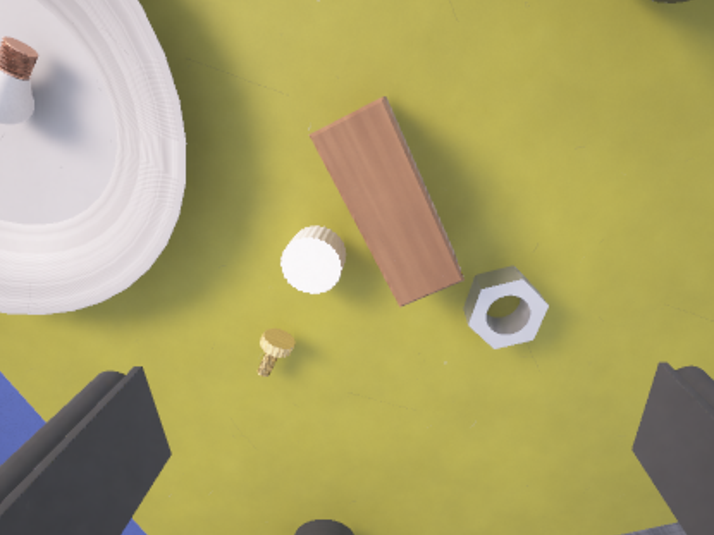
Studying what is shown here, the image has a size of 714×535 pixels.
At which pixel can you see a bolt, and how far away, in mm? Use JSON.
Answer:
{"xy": [274, 348], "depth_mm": 241}

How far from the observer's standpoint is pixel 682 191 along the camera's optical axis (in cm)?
20.5

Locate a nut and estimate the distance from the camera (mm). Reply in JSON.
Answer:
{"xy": [513, 322], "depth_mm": 230}

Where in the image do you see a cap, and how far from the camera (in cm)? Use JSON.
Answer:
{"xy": [313, 260], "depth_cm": 21.6}

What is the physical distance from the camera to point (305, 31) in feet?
0.654

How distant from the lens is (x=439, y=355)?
254mm

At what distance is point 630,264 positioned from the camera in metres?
0.221

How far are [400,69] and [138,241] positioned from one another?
153 millimetres

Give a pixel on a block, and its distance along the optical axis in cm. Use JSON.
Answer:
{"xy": [389, 202], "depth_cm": 17.9}

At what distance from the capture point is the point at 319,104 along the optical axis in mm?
210

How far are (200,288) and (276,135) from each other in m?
0.099

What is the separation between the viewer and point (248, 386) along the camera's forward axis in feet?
0.905

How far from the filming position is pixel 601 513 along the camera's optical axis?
0.961 ft

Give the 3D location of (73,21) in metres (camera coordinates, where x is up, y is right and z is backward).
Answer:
(0.105, -0.120, -0.203)

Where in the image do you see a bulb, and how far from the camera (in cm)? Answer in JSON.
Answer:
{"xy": [6, 85], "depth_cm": 20.1}

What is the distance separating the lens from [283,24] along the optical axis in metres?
0.200

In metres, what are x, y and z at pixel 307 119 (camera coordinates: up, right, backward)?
(0.071, -0.023, -0.213)
